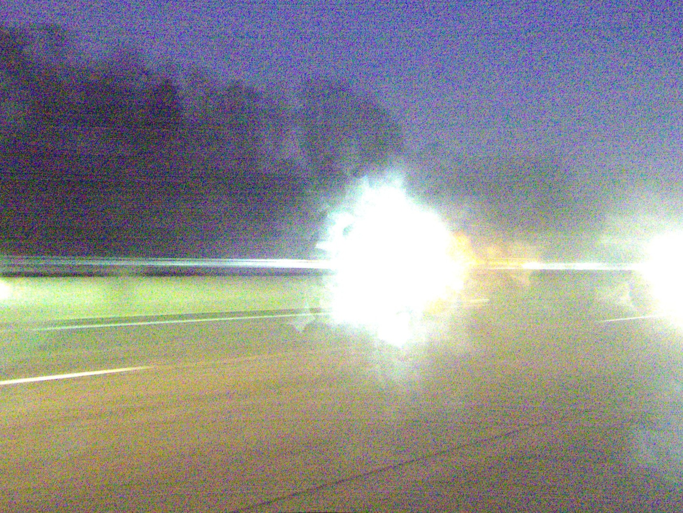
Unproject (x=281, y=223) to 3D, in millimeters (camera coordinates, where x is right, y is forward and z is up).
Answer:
(-6381, 44060, 3350)

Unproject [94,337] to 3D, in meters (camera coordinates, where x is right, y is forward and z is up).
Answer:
(-4.28, 7.09, -1.35)

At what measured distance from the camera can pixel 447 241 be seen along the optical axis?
3347cm

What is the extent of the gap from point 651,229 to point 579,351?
26363 mm

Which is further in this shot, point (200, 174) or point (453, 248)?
point (200, 174)

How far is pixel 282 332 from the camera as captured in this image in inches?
316

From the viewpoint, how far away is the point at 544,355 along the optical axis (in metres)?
6.79

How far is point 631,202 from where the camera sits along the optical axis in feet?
93.7

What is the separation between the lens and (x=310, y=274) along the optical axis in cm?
1278

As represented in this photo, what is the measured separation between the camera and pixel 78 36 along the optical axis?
40.1 inches

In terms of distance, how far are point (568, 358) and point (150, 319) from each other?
803 cm

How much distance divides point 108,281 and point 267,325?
4.21 meters

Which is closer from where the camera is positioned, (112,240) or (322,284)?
(322,284)

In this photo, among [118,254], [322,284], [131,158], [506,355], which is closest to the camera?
[506,355]

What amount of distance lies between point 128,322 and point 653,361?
31.1 feet

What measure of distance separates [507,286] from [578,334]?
9240mm

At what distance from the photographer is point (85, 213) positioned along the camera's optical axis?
3430 centimetres

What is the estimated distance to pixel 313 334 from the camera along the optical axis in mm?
7916

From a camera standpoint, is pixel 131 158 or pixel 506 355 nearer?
pixel 506 355

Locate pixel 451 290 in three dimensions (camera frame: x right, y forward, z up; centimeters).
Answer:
(413, 1606, -124)

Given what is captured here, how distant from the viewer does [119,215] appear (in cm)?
3567

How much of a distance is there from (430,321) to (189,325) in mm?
5385

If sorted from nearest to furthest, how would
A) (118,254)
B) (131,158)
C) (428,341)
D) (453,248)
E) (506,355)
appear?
1. (506,355)
2. (428,341)
3. (118,254)
4. (453,248)
5. (131,158)
